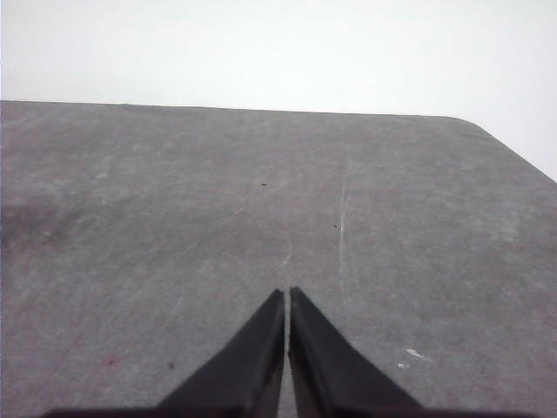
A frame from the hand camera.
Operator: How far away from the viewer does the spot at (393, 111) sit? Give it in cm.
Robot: 70.4 centimetres
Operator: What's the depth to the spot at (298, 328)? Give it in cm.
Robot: 9.8 centimetres
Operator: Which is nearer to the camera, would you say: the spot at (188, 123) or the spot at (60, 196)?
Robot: The spot at (60, 196)
